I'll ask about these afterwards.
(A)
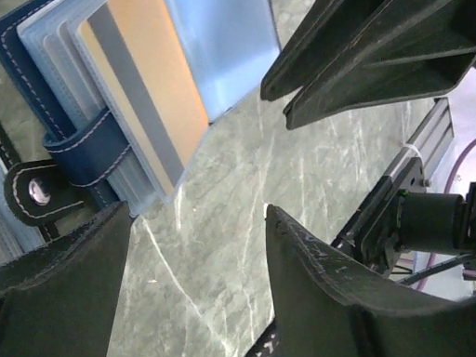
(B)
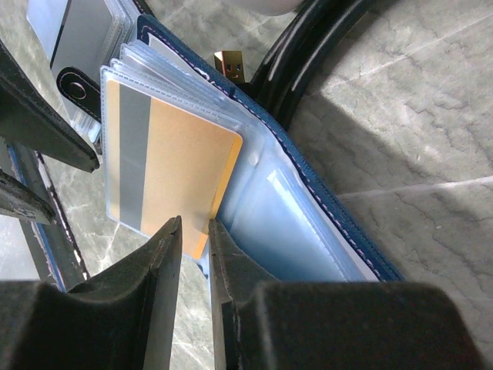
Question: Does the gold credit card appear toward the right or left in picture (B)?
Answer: left

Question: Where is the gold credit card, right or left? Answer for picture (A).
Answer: left

